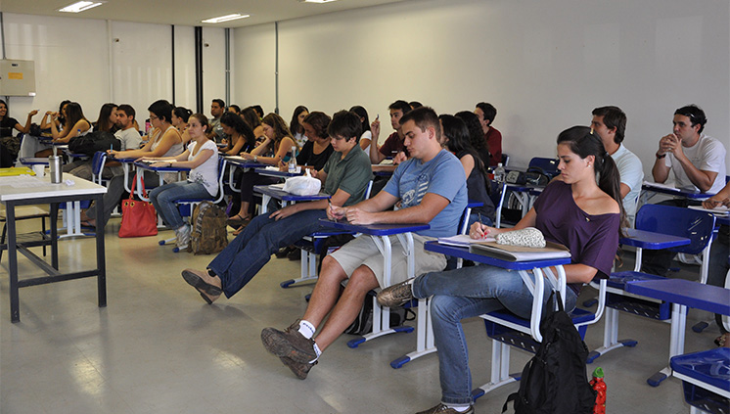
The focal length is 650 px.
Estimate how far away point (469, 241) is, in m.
2.646
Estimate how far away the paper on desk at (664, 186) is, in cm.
483.2
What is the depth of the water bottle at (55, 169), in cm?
414.1
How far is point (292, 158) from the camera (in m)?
5.297
